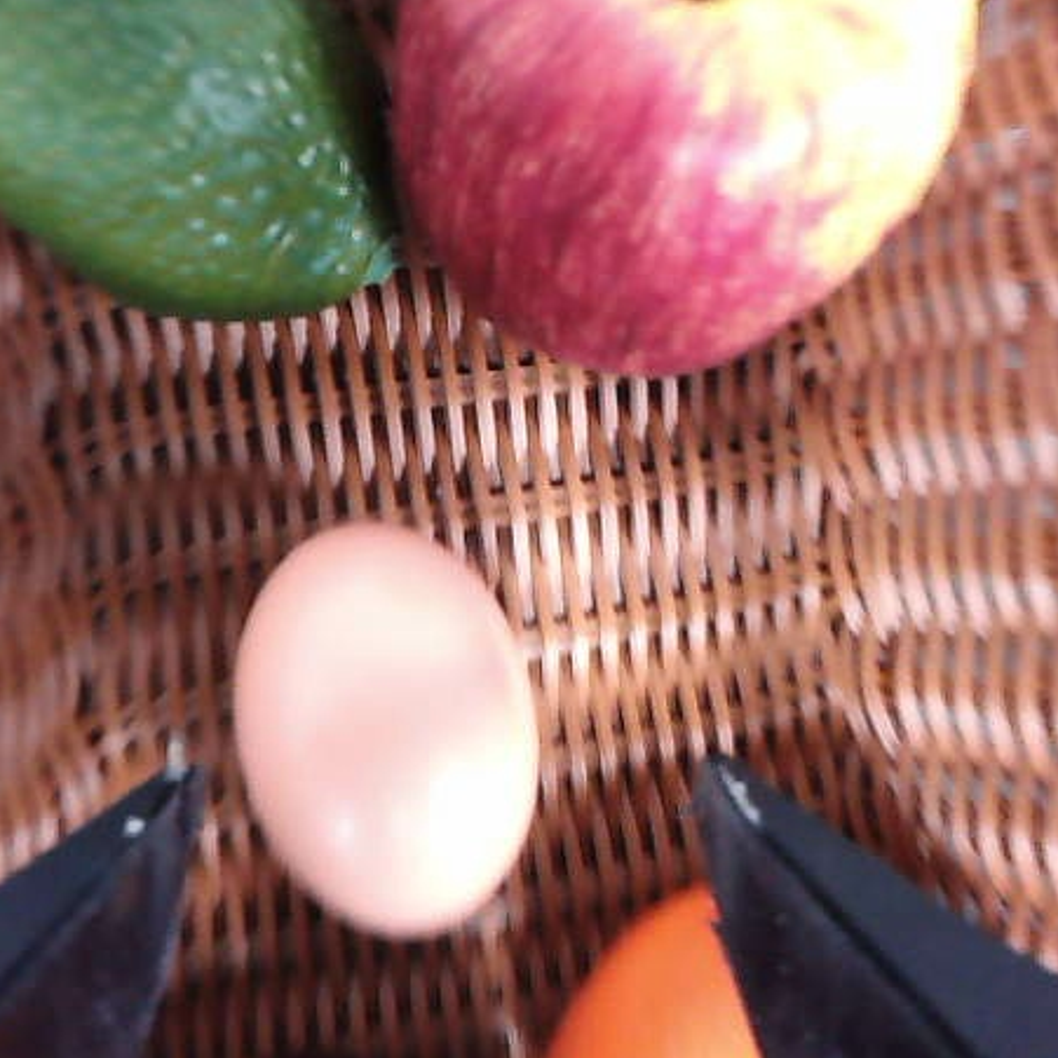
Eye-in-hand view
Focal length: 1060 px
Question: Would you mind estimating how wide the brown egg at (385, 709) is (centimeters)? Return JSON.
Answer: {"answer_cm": 4.2}

